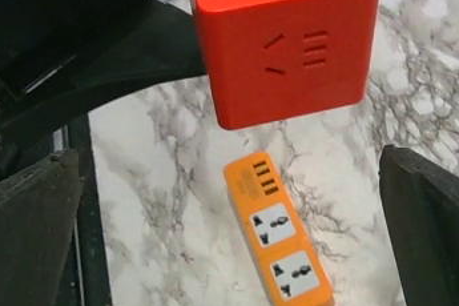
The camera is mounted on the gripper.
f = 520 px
<question>What's the approach-axis offset to the orange power strip at column 297, row 285 from the fingertips (centimetres)? Just the number.</question>
<answer>7.7</answer>
<question>do i go right to grab the orange power strip at column 297, row 285? Write 1 for yes and 0 for no.</question>
<answer>1</answer>
